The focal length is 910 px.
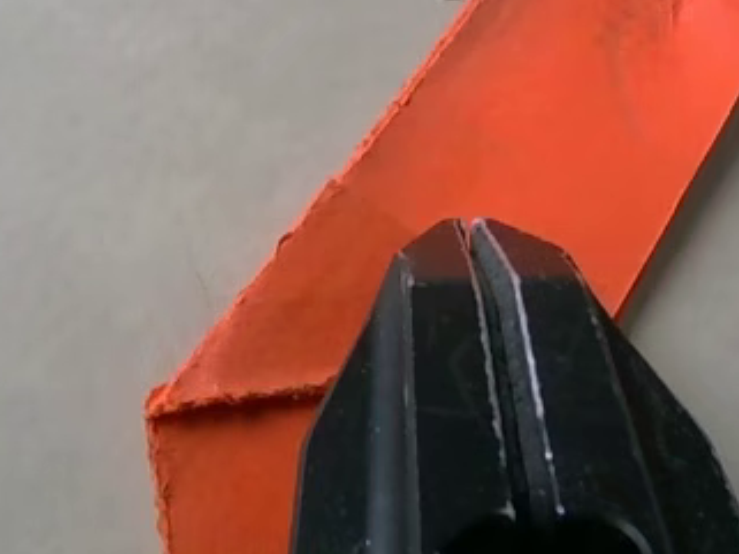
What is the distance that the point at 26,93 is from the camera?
113 millimetres

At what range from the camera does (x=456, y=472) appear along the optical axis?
61 millimetres

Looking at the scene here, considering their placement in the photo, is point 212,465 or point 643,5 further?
point 643,5

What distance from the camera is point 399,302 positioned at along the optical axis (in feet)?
0.269

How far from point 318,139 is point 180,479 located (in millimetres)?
44

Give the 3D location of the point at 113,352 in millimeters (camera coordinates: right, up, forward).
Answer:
(-28, -8, 100)

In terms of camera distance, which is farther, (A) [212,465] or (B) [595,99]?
(B) [595,99]

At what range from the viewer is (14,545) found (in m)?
0.091

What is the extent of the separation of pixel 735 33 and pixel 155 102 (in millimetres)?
77

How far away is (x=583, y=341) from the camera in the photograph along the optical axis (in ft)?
0.234

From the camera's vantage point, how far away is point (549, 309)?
2.93 inches

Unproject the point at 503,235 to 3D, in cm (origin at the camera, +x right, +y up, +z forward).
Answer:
(1.4, 0.4, 9.3)

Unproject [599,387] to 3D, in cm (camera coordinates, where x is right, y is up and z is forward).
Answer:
(1.7, -0.8, 6.8)

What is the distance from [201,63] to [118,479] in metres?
0.053

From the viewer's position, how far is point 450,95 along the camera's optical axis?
0.115m

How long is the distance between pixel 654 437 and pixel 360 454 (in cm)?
2.1

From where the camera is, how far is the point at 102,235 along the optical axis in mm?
106

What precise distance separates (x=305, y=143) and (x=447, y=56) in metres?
0.023

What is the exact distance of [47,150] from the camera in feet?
0.360

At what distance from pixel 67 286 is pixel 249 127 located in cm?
2.9

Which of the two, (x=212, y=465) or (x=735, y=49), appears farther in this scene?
(x=735, y=49)
